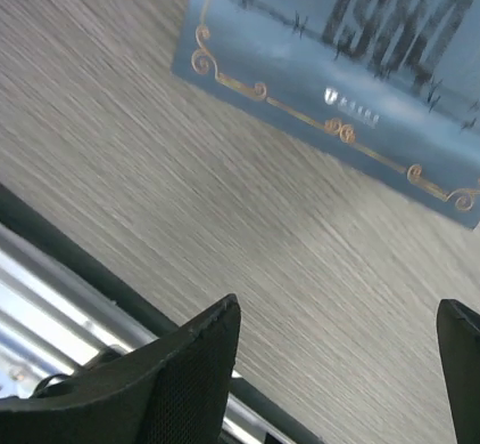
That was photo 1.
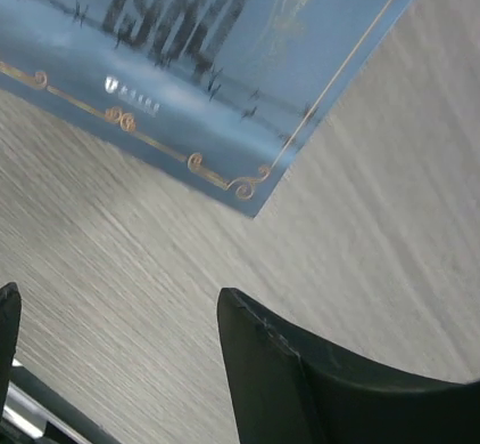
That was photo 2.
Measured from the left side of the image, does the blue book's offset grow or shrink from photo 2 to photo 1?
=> grow
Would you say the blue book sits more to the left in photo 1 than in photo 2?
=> no
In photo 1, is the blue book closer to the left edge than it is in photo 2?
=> no
